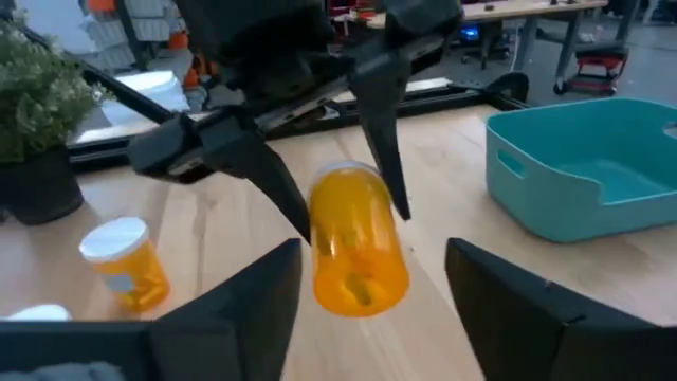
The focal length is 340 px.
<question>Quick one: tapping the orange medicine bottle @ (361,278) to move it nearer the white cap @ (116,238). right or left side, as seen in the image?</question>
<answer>right</answer>
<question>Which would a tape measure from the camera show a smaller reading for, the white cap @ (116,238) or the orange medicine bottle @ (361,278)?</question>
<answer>the orange medicine bottle</answer>
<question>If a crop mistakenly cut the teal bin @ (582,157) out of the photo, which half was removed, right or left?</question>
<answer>right</answer>
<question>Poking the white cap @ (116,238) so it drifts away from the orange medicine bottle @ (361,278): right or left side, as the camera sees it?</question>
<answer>right</answer>
